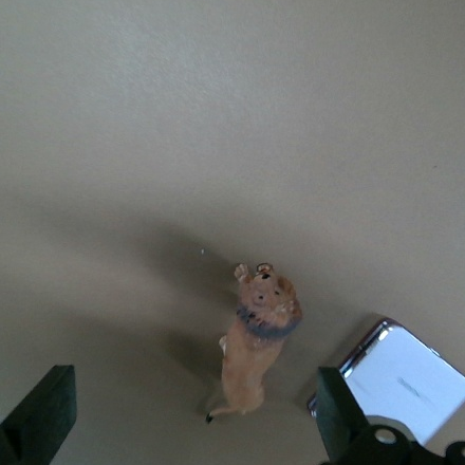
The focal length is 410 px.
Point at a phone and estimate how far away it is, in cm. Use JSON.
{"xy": [400, 379], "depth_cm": 28.0}
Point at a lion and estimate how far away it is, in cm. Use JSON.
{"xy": [267, 312], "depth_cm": 20.7}
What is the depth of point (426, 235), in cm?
27.4
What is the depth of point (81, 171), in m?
0.259
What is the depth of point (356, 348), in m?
0.284
